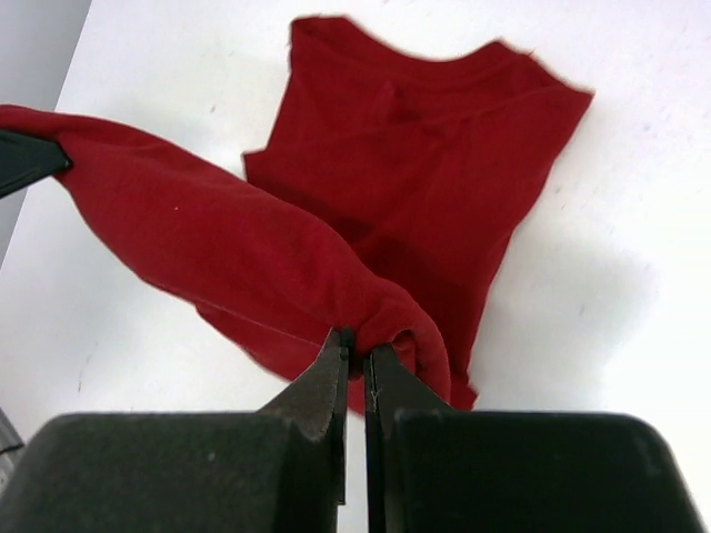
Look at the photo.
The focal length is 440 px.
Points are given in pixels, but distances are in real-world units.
The segment joining the point at 631,107 and the point at 681,94 has a length of 2.4cm.
The distance separating the point at 244,24 and the point at 343,78 is roughly 14.7cm.
The picture puts the point at 244,24 at a depth of 41.4cm.
Taking depth into account, the point at 474,210 and the point at 646,74 are 12.2cm apart.
